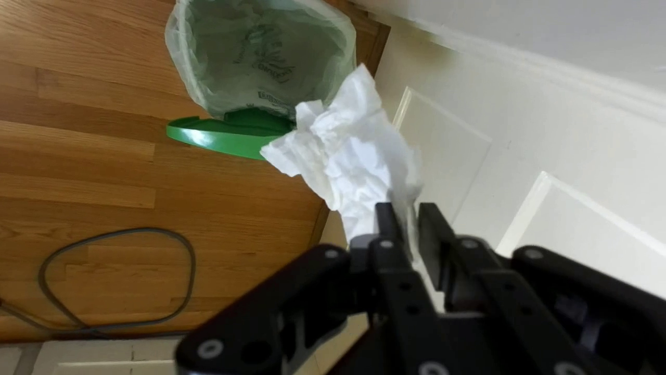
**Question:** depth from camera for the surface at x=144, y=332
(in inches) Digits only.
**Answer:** 42.9

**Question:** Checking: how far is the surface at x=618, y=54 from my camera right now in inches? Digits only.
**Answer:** 11.1

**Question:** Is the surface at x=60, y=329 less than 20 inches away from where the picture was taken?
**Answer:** nope

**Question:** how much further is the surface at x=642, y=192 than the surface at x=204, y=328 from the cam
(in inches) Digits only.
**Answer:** 11.1

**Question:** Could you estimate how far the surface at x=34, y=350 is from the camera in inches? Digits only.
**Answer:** 37.7

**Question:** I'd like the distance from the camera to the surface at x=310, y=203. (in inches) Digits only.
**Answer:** 41.1

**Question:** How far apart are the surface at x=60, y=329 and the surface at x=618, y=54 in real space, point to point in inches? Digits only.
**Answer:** 49.5

